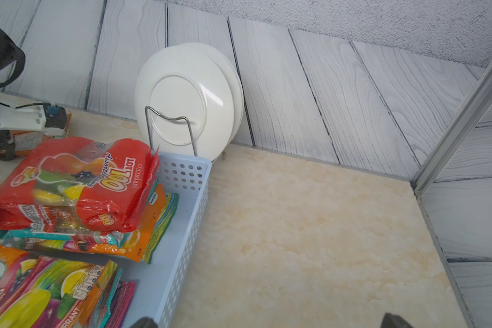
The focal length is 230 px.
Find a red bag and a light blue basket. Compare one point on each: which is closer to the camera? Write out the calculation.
Red bag: at (81, 183), depth ≈ 27.8 cm
Light blue basket: at (183, 172), depth ≈ 39.8 cm
Depths: 27.8 < 39.8
Closer to the camera: red bag
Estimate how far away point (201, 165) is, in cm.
38.4
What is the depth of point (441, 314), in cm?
35.9
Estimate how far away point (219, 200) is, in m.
0.439
